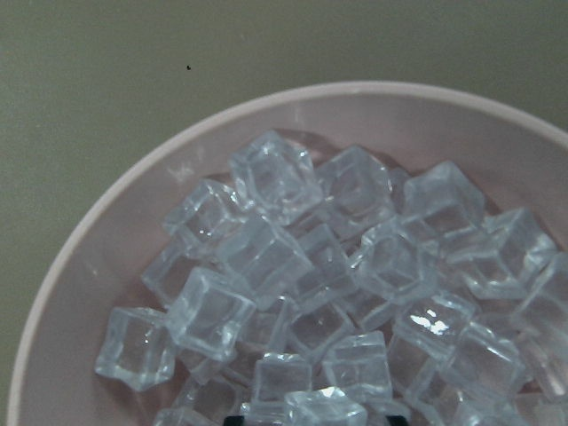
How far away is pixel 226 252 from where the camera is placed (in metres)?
0.149

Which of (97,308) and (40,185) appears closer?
(97,308)

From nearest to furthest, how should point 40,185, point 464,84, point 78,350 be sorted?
point 78,350
point 464,84
point 40,185

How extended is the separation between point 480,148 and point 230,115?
7.6cm

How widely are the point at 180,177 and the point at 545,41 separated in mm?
193

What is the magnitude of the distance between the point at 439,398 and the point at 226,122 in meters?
0.124

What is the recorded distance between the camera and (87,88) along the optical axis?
9.13 inches

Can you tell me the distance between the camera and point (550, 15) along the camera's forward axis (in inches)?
8.05

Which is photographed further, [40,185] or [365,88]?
[40,185]

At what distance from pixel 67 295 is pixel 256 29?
6.51 inches

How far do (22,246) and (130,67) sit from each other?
0.117m

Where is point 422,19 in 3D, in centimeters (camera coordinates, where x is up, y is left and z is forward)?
(10.1, -7.1, 21.2)

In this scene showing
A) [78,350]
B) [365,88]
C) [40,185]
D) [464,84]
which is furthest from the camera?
[40,185]

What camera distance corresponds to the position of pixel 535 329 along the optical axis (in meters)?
0.141

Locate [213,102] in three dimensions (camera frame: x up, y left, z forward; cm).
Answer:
(6.1, 3.8, 22.3)

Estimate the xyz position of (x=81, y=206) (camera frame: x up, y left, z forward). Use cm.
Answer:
(0.5, 11.2, 22.8)

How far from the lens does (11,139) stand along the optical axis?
0.772ft

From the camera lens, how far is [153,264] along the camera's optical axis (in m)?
0.154

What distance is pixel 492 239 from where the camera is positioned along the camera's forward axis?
141 mm

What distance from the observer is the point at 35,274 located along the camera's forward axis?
228 millimetres

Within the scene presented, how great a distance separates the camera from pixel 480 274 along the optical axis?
14.4 cm

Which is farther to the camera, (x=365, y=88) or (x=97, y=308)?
(x=97, y=308)

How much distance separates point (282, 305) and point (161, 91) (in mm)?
142
